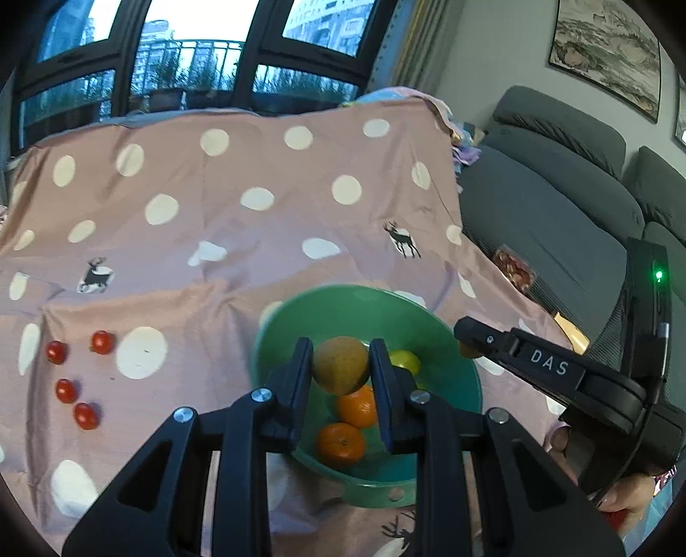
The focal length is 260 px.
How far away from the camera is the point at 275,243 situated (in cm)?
43.6

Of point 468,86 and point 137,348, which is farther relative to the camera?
point 468,86

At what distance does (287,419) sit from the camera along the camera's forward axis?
0.235 ft

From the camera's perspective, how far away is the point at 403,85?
0.990 meters

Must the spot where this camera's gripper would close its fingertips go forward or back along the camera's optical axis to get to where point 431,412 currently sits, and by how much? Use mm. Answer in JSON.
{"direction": "back", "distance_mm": 62}

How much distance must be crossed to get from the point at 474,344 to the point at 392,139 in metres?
0.560

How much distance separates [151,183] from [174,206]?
92 mm

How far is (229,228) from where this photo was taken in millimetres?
422

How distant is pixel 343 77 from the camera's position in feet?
3.456

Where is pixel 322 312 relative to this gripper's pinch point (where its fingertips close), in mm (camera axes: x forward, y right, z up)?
(142, -22, 1)

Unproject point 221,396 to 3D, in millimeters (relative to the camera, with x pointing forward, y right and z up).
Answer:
(202, -111, -104)

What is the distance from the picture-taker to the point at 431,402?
0.073 m

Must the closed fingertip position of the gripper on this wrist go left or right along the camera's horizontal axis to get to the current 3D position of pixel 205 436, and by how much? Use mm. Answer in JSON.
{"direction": "left", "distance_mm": 42}

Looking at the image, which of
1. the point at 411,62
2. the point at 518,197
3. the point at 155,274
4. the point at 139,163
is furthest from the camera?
the point at 411,62

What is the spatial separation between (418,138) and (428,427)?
658 mm

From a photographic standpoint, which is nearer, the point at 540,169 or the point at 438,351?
the point at 438,351

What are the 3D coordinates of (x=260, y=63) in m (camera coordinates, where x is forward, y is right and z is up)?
(0.818, -0.365, 0.953)

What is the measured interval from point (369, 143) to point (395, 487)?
0.641 m

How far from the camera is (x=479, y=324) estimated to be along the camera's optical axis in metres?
0.162

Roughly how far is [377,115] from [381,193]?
0.228m

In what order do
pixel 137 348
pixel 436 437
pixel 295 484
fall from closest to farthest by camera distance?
pixel 436 437 < pixel 295 484 < pixel 137 348

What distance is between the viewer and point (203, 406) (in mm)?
195

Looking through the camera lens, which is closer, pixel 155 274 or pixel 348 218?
pixel 155 274

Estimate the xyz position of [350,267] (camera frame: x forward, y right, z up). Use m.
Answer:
(0.433, 0.010, 0.022)

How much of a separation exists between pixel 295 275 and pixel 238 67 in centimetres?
110.1

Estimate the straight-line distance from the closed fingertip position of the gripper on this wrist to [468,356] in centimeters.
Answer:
10.3

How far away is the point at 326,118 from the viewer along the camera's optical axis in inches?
22.33
